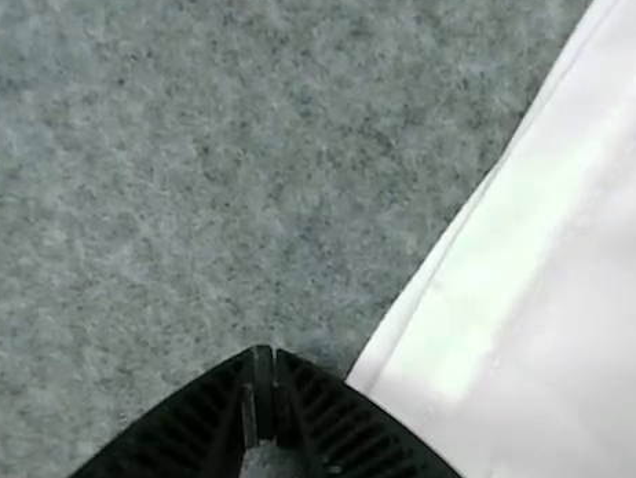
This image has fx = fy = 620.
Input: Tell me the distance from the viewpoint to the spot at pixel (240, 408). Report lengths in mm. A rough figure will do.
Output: 110
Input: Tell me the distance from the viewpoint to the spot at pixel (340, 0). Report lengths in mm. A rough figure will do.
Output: 129
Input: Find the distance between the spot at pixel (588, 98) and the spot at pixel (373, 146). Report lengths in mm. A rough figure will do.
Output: 43
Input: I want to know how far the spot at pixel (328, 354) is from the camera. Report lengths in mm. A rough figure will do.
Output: 130
